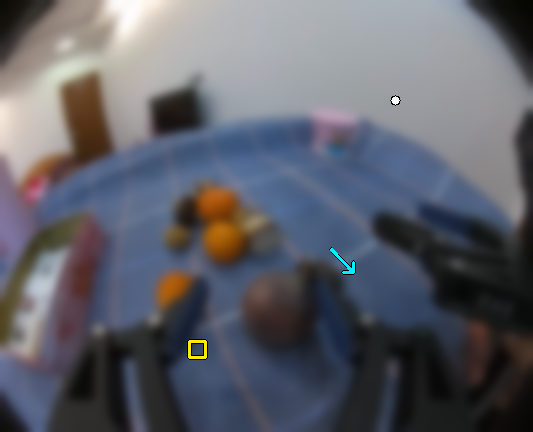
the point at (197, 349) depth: 120 millimeters
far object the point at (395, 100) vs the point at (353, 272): the point at (395, 100)
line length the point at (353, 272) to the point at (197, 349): 141 millimeters
